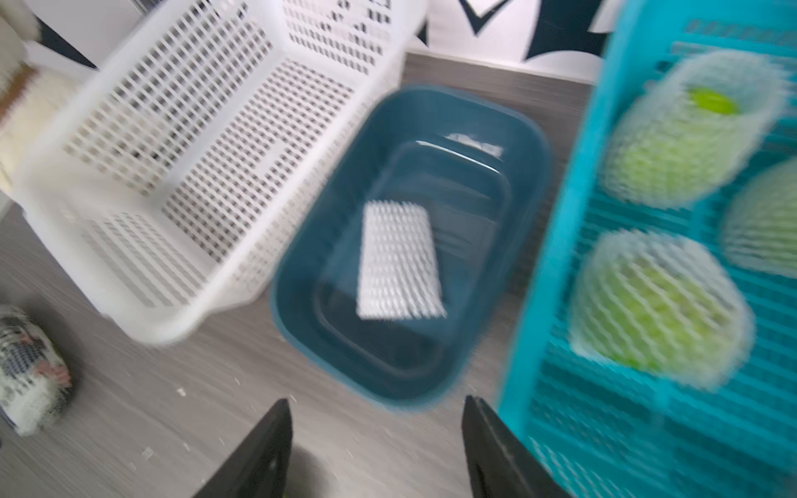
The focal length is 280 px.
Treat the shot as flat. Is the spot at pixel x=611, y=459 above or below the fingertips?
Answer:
below
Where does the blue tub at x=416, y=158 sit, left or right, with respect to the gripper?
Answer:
right
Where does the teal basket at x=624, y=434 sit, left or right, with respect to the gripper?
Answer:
right
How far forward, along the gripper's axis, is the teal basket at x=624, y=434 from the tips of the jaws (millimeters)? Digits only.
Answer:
69
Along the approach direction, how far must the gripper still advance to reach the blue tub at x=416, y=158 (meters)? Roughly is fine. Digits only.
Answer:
0.25
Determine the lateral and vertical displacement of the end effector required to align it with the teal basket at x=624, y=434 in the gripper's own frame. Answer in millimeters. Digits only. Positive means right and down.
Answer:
179, 121
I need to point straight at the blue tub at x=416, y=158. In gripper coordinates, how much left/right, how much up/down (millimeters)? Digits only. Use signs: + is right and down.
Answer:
32, -36
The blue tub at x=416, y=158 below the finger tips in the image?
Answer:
no
